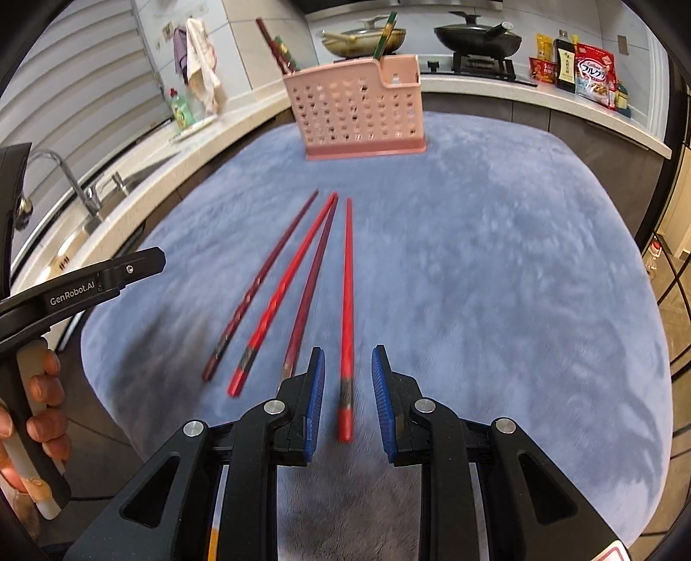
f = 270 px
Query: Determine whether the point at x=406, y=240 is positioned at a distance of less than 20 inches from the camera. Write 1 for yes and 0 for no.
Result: 1
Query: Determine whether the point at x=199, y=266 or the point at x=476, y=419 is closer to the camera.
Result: The point at x=476, y=419
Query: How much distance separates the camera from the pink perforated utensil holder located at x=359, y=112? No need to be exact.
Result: 12 inches
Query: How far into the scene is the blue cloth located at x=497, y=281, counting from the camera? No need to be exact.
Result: 7 inches
